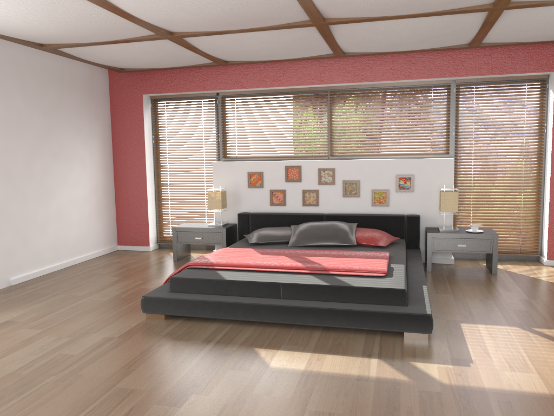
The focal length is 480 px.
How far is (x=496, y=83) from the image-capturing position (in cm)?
544

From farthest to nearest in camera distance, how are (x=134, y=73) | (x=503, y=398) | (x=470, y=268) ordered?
(x=134, y=73), (x=470, y=268), (x=503, y=398)

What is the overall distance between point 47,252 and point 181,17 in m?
3.19

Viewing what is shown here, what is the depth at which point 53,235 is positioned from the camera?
5.46m

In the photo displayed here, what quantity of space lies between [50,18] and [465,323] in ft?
12.7

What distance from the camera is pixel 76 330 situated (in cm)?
356

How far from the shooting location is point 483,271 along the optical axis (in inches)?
201

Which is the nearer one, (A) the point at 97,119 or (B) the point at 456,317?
(B) the point at 456,317

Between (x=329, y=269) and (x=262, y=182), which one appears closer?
(x=329, y=269)

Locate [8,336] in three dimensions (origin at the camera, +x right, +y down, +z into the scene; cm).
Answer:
(-194, 93, 347)

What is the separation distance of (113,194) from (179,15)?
3.57 metres

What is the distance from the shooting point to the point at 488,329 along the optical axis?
3.44 metres

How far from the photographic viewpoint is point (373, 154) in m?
5.86

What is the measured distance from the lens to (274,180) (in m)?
5.92

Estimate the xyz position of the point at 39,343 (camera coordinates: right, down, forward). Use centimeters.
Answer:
(-165, 94, 333)

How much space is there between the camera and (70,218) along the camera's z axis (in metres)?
5.75

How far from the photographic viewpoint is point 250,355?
10.1ft

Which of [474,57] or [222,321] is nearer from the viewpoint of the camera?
[222,321]

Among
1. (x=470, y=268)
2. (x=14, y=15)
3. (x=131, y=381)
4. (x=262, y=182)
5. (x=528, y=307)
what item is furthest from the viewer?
(x=262, y=182)

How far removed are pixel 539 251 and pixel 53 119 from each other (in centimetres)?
574

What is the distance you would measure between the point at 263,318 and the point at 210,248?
10.4ft

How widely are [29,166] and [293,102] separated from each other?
10.2 feet

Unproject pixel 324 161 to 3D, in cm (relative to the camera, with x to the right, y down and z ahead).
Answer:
(57, -56, 574)
